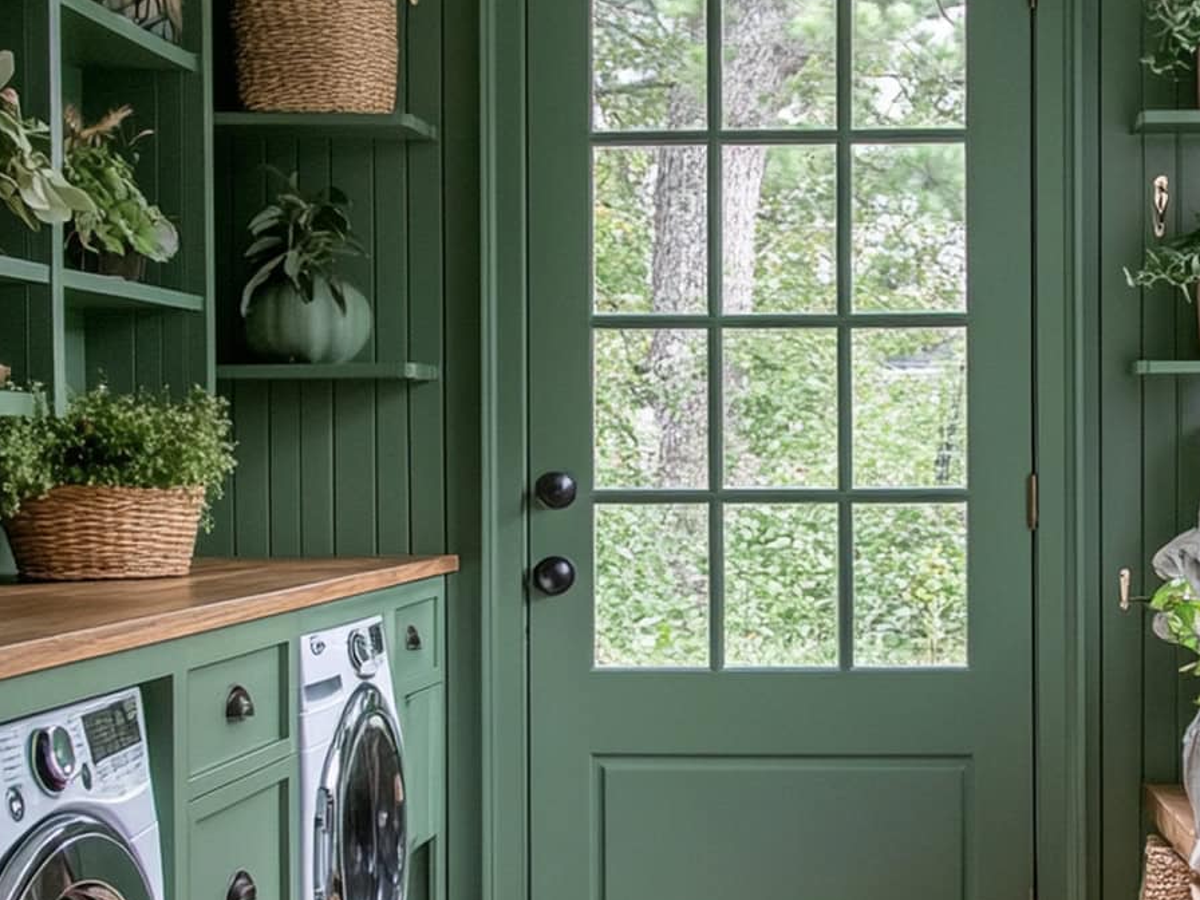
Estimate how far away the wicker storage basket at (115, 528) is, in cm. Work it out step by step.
Endpoints: (2, 526), (202, 526)
Real size ≈ 29.2 cm
Apparent size = 202 − 2 = 200 px
Focal length ≈ 1990 px
Depth = focal length × real size ÷ apparent size = 1990 × 29.2 ÷ 200 = 290.5 cm
